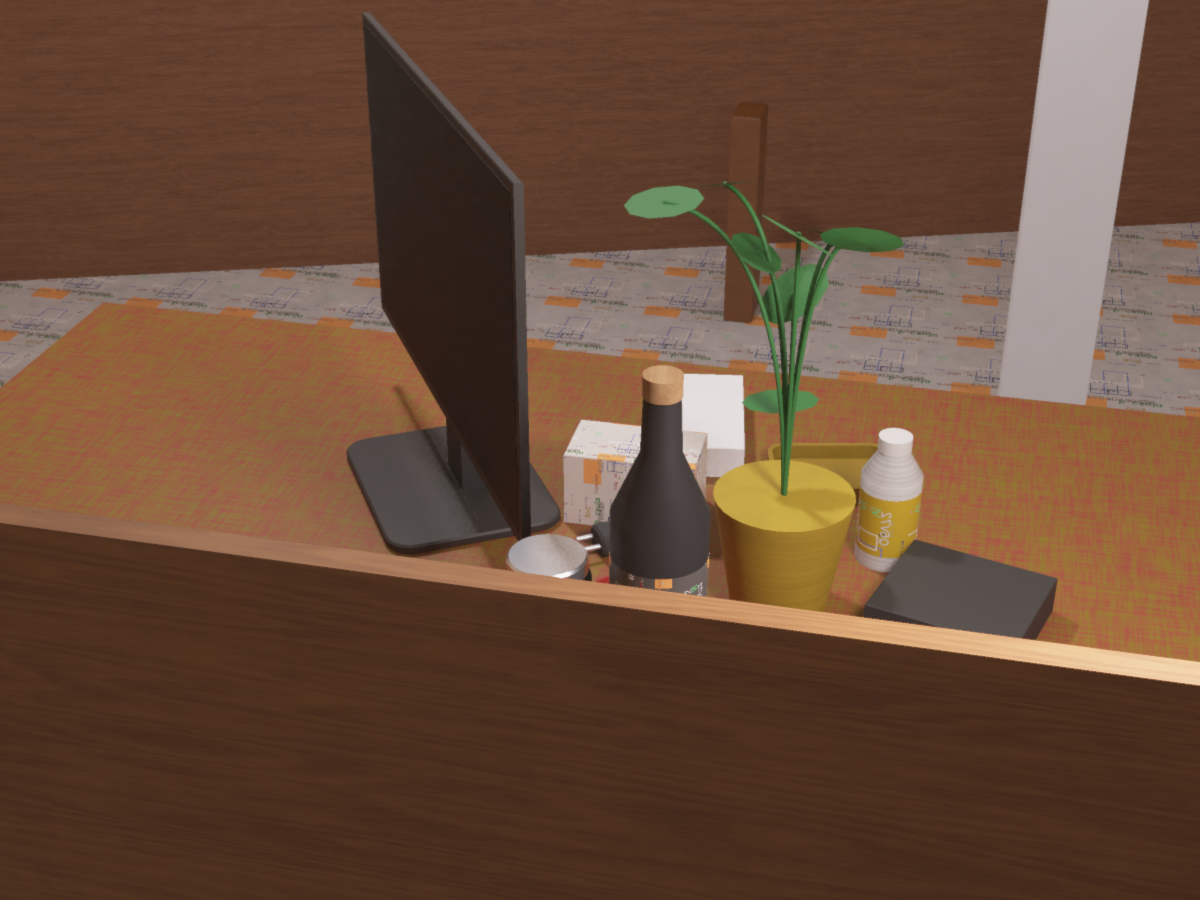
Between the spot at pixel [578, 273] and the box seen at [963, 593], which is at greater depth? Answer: Comparing the box seen at [963, 593] and the spot at pixel [578, 273], the more distant object is the spot at pixel [578, 273].
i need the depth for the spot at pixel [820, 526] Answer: Relative to the camera, the spot at pixel [820, 526] sits at a depth of 1.4 m.
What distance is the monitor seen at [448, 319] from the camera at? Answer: The distance between the lens and the monitor seen at [448, 319] is 1.6 m.
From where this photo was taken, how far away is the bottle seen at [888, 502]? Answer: The depth at the bottle seen at [888, 502] is 1.5 m.
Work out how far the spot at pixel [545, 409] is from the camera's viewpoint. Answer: From the viewpoint of this photo, the spot at pixel [545, 409] is 1.8 m away.
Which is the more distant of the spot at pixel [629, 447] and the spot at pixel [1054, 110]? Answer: Looking at the spot at pixel [629, 447] and the spot at pixel [1054, 110], the one further back is the spot at pixel [1054, 110].
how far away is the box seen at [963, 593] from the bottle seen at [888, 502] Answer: Measured point to point, the bottle seen at [888, 502] and the box seen at [963, 593] are 0.1 m apart.
